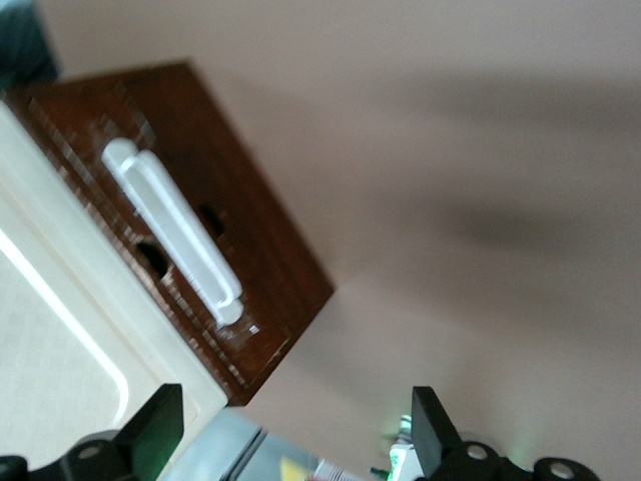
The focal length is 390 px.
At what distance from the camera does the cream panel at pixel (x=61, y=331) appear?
I'd say 30.9 cm.
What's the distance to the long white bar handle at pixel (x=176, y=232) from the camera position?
Close to 37.7 cm.
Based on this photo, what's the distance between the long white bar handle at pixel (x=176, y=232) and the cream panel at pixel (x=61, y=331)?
Looks like 12.5 cm.
